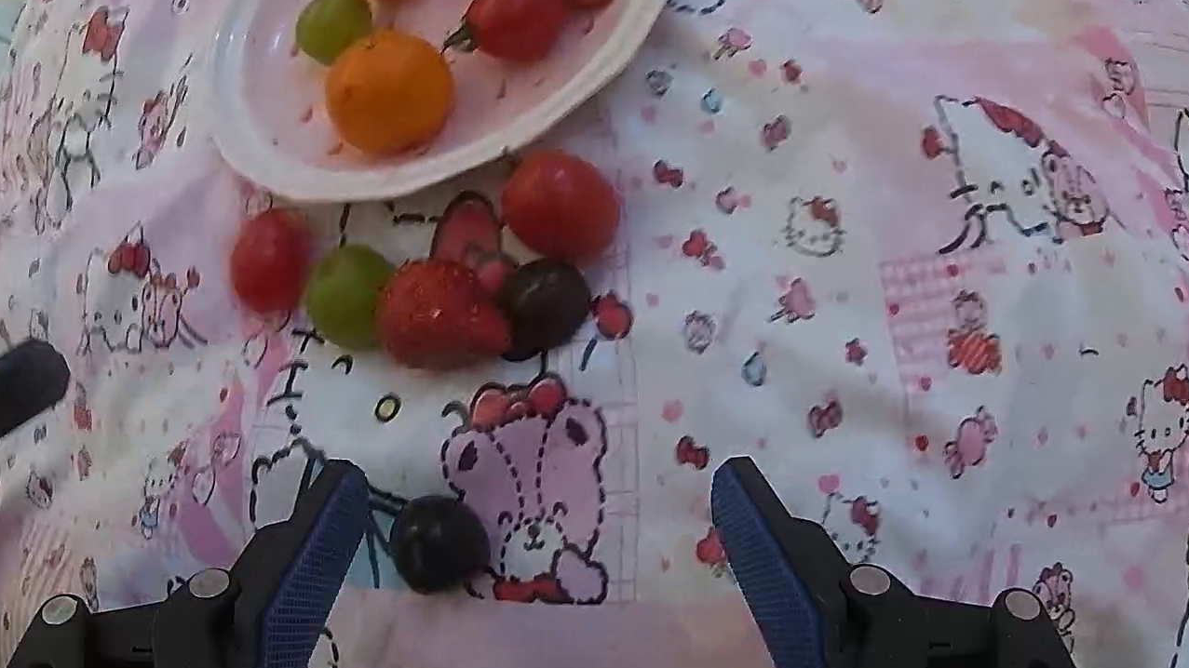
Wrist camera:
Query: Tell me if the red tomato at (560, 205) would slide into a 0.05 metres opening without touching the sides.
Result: Yes.
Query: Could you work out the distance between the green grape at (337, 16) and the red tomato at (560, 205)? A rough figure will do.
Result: 0.13 metres.
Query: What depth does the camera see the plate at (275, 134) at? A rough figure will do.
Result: 0.20 metres.
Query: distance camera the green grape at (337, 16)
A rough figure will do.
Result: 0.19 metres.
